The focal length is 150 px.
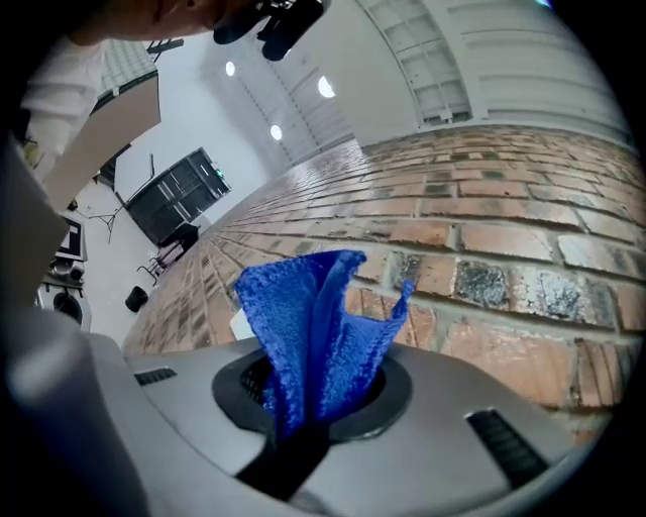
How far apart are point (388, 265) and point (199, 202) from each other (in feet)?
15.379

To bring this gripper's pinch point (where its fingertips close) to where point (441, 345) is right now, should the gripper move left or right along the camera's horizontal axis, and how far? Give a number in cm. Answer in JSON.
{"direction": "right", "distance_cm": 9.1}

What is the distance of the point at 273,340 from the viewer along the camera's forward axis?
0.066 metres

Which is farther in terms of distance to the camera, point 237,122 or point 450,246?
point 237,122

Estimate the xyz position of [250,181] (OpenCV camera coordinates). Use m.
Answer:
(-1.942, -1.955, 3.576)

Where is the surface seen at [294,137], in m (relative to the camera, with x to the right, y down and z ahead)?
(-0.818, -3.187, 3.505)

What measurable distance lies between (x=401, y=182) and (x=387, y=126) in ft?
2.610

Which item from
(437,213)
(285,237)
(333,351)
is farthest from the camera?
(285,237)

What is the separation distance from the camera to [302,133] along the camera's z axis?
3.345 meters

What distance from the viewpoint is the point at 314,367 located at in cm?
6.6

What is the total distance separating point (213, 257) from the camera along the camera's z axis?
592 millimetres

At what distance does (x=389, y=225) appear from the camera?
0.207 meters

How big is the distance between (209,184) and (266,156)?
1.719 meters

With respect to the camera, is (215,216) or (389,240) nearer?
(389,240)

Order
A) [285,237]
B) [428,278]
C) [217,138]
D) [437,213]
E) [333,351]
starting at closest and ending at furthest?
[333,351] < [428,278] < [437,213] < [285,237] < [217,138]

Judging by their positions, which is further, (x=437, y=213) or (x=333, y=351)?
(x=437, y=213)

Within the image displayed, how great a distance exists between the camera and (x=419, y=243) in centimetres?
15.9

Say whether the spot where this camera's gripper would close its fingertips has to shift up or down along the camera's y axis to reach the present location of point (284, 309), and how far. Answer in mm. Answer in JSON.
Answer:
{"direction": "up", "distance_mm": 24}

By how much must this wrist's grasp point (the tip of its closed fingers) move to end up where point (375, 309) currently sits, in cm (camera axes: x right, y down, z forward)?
(5.4, -0.3, 2.5)

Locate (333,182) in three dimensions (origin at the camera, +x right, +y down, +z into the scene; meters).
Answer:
(0.033, -0.259, 0.511)

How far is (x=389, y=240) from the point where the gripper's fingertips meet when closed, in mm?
140

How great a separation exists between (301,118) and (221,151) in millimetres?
2247

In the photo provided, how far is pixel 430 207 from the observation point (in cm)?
19.1

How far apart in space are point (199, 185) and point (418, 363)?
488.2 cm

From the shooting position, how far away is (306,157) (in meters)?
3.561

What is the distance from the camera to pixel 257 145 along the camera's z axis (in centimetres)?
345.6

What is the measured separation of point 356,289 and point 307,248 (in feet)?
0.441
